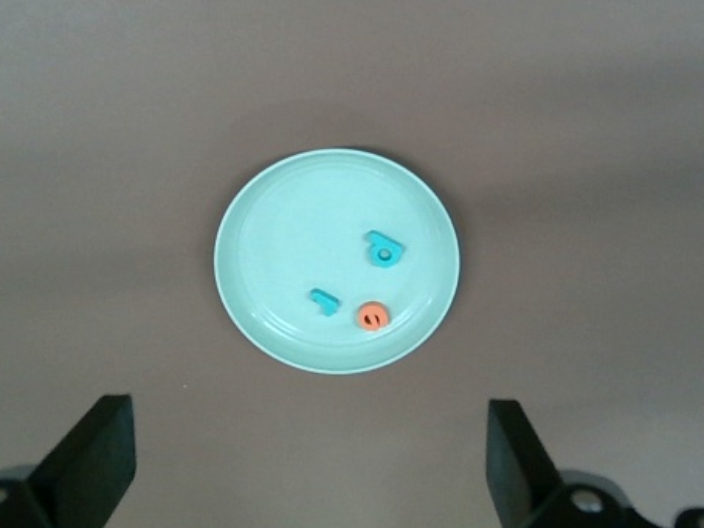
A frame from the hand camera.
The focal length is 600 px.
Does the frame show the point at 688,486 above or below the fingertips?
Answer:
below
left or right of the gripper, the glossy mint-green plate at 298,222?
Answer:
left
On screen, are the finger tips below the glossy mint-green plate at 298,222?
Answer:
yes
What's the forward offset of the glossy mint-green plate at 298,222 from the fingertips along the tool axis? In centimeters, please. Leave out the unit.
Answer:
33.4
